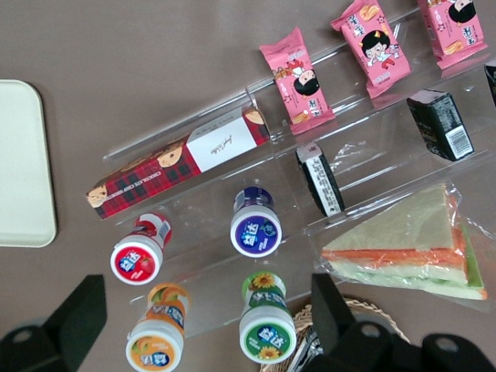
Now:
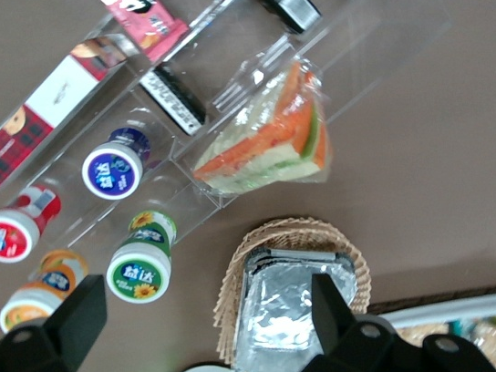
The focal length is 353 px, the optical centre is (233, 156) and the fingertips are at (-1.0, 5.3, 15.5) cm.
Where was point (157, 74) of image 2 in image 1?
[321, 159]
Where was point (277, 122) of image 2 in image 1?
[455, 248]
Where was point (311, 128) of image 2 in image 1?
[468, 256]
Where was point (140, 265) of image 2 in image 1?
[277, 330]
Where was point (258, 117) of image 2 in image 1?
[425, 233]
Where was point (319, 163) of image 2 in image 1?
[484, 294]
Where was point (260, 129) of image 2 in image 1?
[434, 247]
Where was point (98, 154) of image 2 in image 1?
[254, 215]
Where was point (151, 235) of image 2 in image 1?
[280, 300]
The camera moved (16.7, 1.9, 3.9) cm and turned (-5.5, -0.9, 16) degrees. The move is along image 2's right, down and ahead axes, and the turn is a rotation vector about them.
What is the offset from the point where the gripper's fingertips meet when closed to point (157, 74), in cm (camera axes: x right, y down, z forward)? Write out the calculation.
Match in image 1: (321, 159)
Lens distortion: small
Corrected for the turn = (321, 159) rotated by (5.5, 0.9, -16) degrees = (320, 100)
Parallax in x = 320 − 157 = 163 px
Pixels from centre = 320 − 233 = 87 px
Depth = (focal length × move right − pixels from centre × move ahead) ÷ parallax = (353 × 16.7 − 87 × 3.9) ÷ 163 = (5895.1 − 339.3) ÷ 163 = 5555.8 ÷ 163 = 34.1 cm
Right of the camera = (x − centre x) × depth ÷ focal length = (157 − 233) × 34.1 ÷ 353 = -7.3 cm
Down from the camera = (y − centre y) × depth ÷ focal length = (74 − 156) × 34.1 ÷ 353 = -7.9 cm
Offset = (right, down, depth) − fingertips = (-7.3, -7.9, 34.1) − (-1.0, 5.3, 15.5) = (-6.3, -13.2, 18.6) cm
Between the fingers? no
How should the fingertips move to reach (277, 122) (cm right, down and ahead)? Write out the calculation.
Match in image 1: (455, 248)
Lens distortion: small
Corrected for the turn = (455, 248) rotated by (5.5, 0.9, -16) degrees = (472, 149)
Parallax in x = 472 − 277 = 195 px
Pixels from centre = 472 − 233 = 239 px
Depth = (focal length × move right − pixels from centre × move ahead) ÷ parallax = (353 × 16.7 − 239 × 3.9) ÷ 195 = (5895.1 − 932.1) ÷ 195 = 4963 ÷ 195 = 25.5 cm
Right of the camera = (x − centre x) × depth ÷ focal length = (277 − 233) × 25.5 ÷ 353 = 3.2 cm
Down from the camera = (y − centre y) × depth ÷ focal length = (122 − 156) × 25.5 ÷ 353 = -2.5 cm
Offset = (right, down, depth) − fingertips = (3.2, -2.5, 25.5) − (-1.0, 5.3, 15.5) = (4.2, -7.8, 10.0) cm
Between the fingers? no
